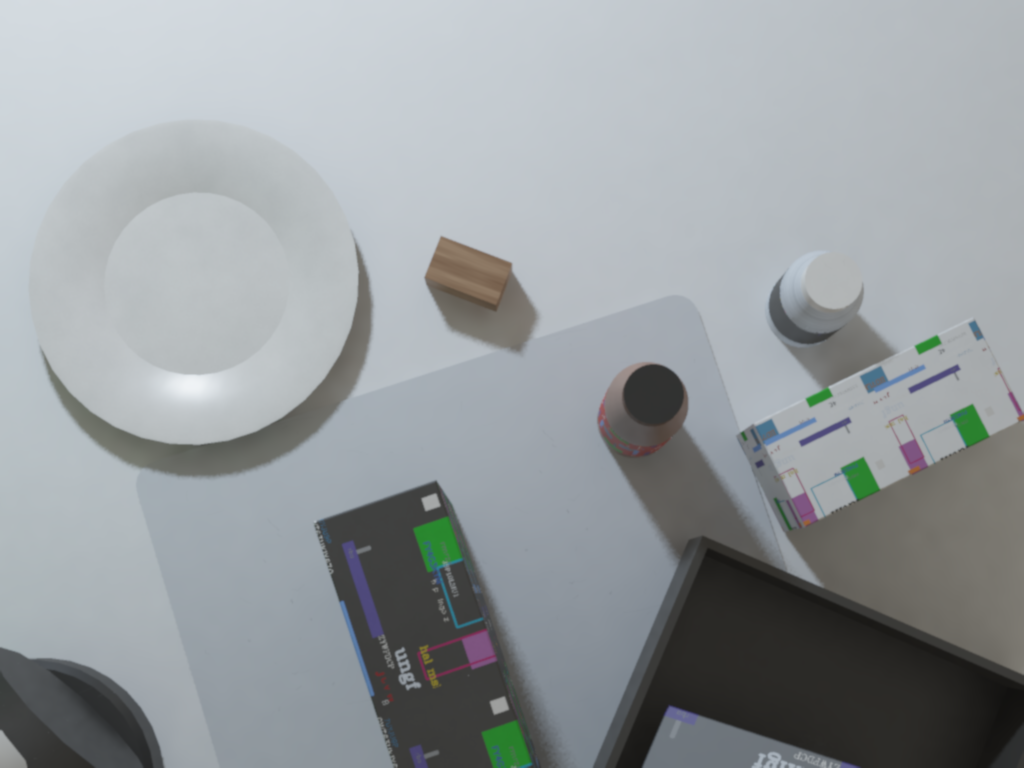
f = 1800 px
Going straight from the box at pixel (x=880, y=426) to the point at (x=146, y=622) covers 421 mm.
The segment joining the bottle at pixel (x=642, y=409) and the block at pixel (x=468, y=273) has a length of 170 mm.
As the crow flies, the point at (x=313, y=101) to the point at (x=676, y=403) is 308 mm.
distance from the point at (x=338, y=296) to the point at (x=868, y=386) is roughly 299 mm
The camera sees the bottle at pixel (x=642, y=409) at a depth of 886 mm.
